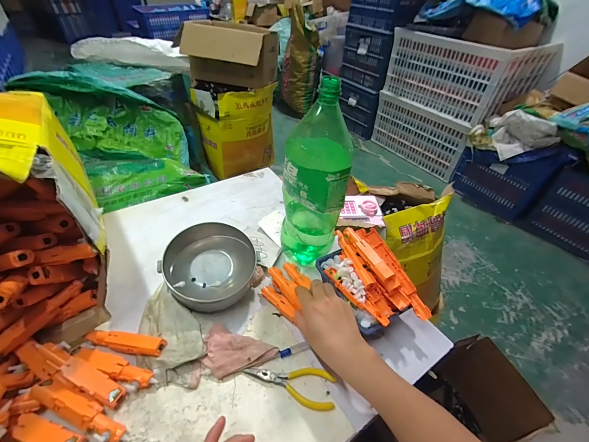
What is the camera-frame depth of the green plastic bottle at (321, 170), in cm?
46.0
